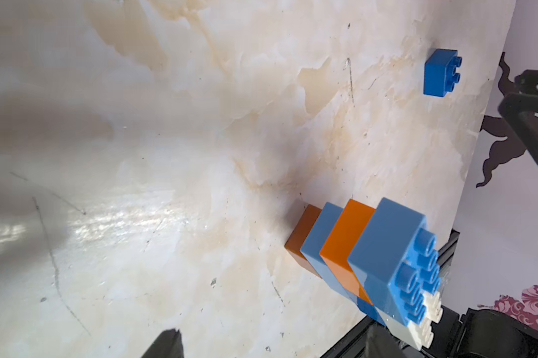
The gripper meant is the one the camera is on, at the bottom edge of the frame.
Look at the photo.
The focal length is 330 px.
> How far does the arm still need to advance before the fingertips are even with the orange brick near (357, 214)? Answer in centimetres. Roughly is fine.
7 cm
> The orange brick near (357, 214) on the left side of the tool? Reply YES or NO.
NO
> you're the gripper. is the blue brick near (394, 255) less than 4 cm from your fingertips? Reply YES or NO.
NO
